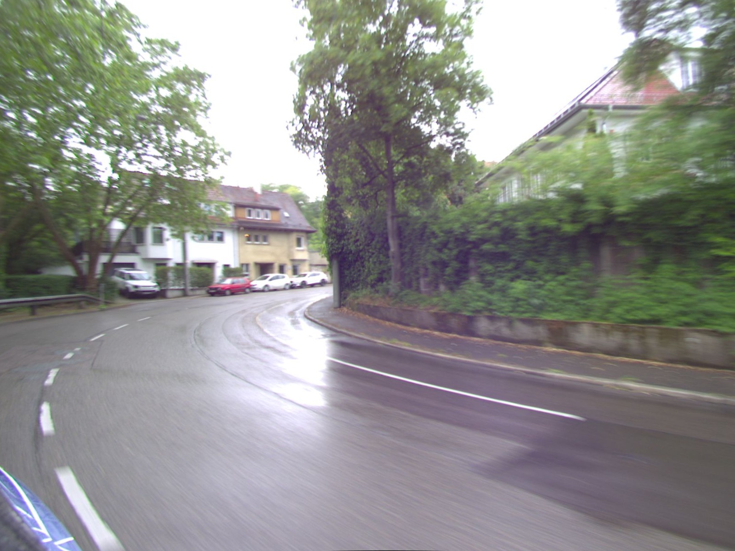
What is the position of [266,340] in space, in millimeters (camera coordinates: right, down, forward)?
(-2862, 1788, 13205)

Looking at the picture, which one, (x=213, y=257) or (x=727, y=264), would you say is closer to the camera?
(x=727, y=264)

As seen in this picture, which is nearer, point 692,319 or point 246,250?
point 692,319

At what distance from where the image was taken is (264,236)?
46.6 metres

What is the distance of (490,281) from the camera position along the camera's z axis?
36.7 feet

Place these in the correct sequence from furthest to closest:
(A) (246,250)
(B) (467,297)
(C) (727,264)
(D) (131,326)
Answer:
(A) (246,250)
(D) (131,326)
(B) (467,297)
(C) (727,264)

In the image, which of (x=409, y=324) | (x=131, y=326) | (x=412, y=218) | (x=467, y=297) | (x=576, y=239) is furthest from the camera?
(x=131, y=326)

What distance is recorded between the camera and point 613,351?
8.18 metres

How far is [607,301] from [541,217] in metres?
2.39

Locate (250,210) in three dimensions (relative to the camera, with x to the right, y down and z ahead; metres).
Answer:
(-11.45, -6.15, 45.65)

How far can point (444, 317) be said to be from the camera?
11.7 meters

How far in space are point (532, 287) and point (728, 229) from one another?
152 inches

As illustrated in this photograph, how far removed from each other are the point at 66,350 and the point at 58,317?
12090 mm

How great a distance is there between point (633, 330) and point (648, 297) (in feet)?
2.36

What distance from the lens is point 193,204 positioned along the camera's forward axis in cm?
2730

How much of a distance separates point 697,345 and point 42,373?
11.2 m

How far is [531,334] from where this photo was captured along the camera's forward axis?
9.47m

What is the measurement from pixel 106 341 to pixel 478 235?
10670mm

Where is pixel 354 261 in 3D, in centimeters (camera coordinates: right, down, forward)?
(-50, -56, 1888)

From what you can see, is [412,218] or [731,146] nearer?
[731,146]

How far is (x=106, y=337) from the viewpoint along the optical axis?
14315mm

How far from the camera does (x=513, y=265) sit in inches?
427

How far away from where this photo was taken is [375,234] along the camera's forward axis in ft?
52.1
